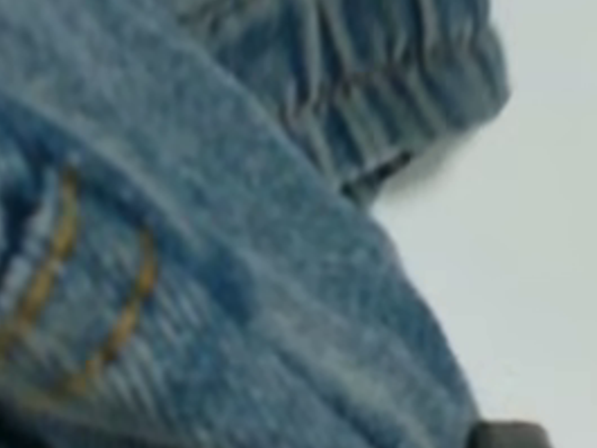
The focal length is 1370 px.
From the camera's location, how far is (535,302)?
0.307 metres

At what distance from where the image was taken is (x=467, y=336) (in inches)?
11.58

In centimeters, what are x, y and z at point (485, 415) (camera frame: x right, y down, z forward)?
(4.1, 4.2, 30.0)

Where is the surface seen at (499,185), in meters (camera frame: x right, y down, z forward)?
(0.044, -0.008, 0.297)

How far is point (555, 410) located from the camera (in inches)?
12.35

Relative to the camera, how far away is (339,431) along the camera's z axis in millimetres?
106

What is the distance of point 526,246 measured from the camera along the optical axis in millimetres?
304

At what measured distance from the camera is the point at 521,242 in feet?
0.994

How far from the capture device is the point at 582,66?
311mm

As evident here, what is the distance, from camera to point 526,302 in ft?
1.000

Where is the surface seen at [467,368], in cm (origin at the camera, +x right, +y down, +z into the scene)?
(3.6, 3.1, 29.5)

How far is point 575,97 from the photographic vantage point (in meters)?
0.311
